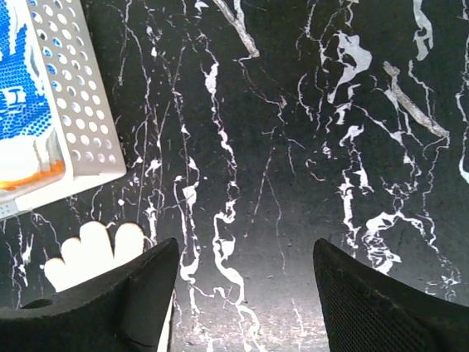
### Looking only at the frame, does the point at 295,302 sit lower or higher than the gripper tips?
lower

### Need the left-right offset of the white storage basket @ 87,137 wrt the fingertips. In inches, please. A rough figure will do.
left by 6

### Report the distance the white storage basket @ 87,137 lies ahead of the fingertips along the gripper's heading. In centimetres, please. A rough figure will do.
15

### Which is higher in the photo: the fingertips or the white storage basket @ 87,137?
the white storage basket @ 87,137

